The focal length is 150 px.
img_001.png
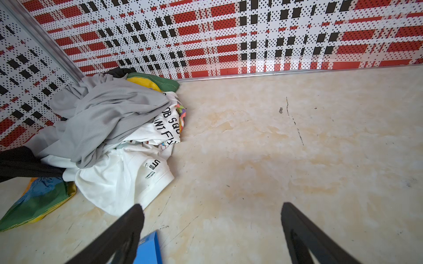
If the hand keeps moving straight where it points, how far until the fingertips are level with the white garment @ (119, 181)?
Looks like 163 mm.
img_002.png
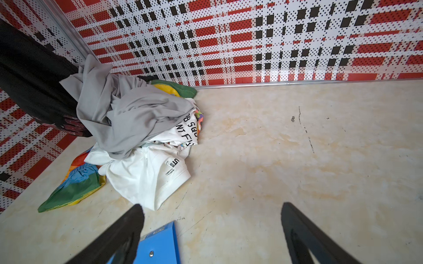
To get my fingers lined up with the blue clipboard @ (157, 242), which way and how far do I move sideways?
Looks like 96 mm to the left.
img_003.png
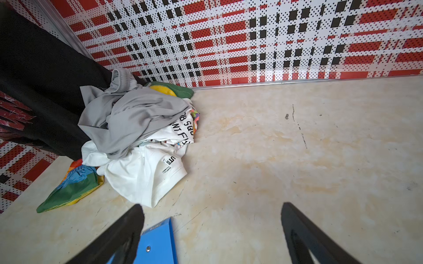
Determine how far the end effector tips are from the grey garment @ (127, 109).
I'd put it at 340 mm.
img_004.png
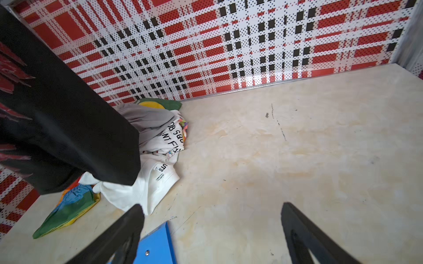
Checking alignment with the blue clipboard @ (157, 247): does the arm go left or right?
left
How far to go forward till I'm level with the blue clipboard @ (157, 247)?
Something like 89 mm.
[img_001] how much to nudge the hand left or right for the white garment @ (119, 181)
My estimate is 188 mm to the left.
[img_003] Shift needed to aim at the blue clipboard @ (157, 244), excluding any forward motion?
That's 95 mm to the left and 197 mm down.
